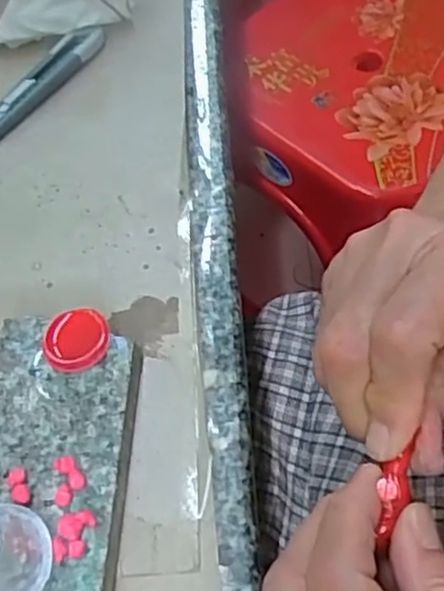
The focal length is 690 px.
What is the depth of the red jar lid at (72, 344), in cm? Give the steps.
Opposite edges: (42, 340), (110, 340)
Real size ≈ 2.8 cm
Size in the image = 110 - 42 = 68 px
Distance from the camera = focal length × real size / size in the image = 690 × 2.8 / 68 = 28.4 cm
